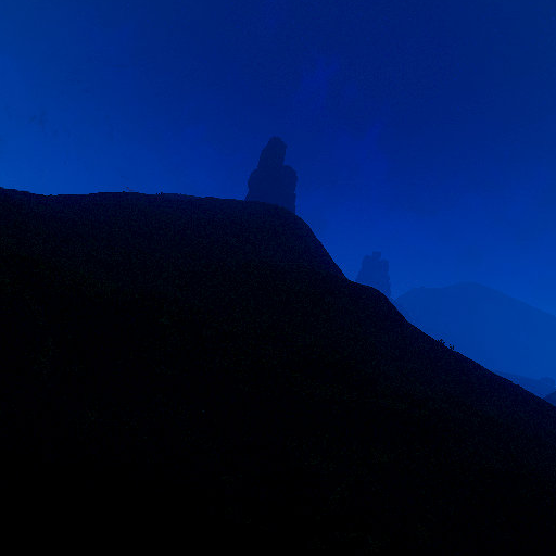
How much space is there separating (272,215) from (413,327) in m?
21.9

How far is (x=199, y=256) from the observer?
92.5 ft

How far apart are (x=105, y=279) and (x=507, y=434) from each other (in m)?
24.8

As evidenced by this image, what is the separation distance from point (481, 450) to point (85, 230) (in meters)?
28.4

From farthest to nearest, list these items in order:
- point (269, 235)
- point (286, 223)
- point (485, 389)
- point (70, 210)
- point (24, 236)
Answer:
point (286, 223)
point (269, 235)
point (70, 210)
point (485, 389)
point (24, 236)

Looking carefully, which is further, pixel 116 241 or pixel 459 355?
pixel 459 355

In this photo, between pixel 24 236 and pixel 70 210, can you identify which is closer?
pixel 24 236

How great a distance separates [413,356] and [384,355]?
308cm

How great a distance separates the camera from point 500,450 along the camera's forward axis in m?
18.1

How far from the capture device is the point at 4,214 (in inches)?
848

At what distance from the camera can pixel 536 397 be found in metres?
29.8

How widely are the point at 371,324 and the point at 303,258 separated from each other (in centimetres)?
1406

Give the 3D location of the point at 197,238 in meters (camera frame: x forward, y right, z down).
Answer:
(31.20, -7.20, -3.57)

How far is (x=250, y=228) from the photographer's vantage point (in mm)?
38793

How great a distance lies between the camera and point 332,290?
2720 centimetres

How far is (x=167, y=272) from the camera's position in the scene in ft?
82.1

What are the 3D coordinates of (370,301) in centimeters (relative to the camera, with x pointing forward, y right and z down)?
(2952, 796, 198)

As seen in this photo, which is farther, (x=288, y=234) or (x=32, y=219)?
(x=288, y=234)

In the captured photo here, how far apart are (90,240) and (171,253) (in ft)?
18.4

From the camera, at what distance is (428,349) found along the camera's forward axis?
97.4 ft

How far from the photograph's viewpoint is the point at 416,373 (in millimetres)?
26580

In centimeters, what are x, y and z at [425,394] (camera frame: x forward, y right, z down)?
(2114, 900, 711)

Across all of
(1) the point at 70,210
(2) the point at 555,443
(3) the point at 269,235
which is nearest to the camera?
(2) the point at 555,443
